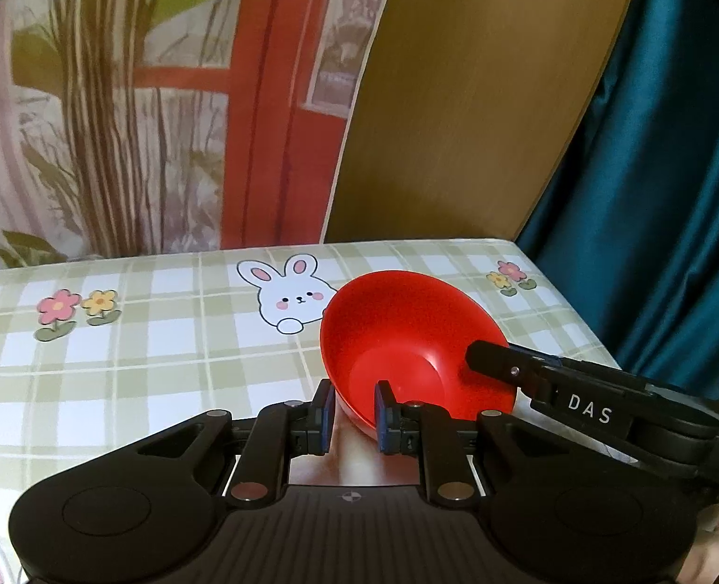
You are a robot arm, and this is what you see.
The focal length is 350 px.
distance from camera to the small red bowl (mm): 222
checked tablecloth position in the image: [171, 354]
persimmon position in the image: Not in the image
